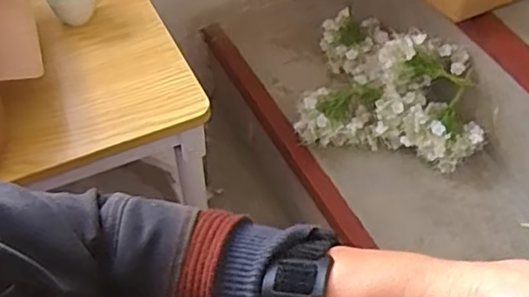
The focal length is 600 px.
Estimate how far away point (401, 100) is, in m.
0.849
